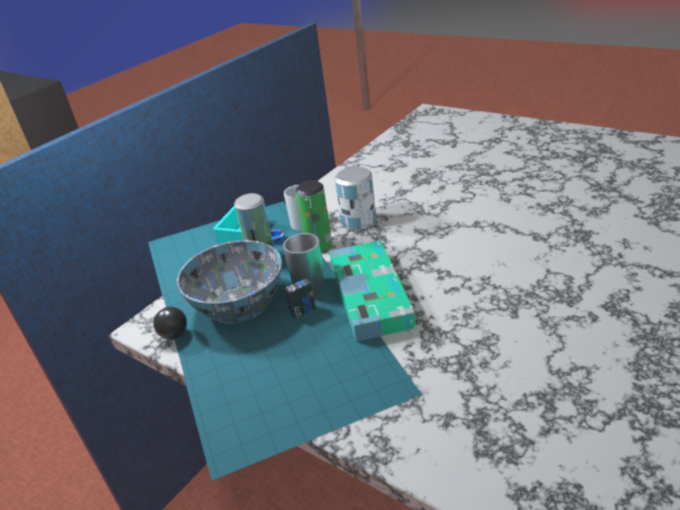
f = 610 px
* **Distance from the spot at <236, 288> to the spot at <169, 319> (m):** 0.16
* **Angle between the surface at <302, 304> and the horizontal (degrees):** 90
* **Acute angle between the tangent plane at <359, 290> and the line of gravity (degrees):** 90
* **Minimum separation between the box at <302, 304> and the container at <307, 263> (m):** 0.02
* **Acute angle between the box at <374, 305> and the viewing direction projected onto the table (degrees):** 6
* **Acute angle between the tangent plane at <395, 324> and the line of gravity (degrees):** 0
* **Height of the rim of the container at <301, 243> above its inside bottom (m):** 0.09
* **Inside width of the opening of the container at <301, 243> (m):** 0.06
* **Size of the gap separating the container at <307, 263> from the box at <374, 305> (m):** 0.02
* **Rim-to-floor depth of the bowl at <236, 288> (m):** 0.07
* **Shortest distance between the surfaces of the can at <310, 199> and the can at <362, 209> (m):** 0.05
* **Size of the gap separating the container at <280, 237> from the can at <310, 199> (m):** 0.05
